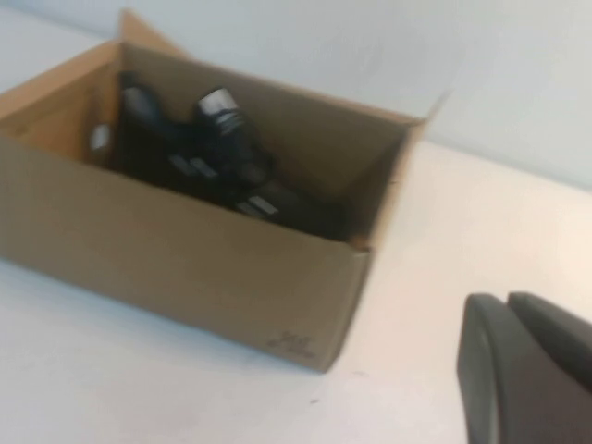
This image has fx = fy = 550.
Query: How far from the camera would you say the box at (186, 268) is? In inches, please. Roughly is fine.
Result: 15 in
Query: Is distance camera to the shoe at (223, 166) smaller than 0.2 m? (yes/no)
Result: no
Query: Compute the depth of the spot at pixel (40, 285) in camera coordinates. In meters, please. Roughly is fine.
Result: 0.45 m
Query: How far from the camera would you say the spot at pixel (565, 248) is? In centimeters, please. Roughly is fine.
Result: 61 cm
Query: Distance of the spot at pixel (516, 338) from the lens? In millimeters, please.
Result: 78 mm
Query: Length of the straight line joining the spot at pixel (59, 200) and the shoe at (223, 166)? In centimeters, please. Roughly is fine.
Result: 16 cm
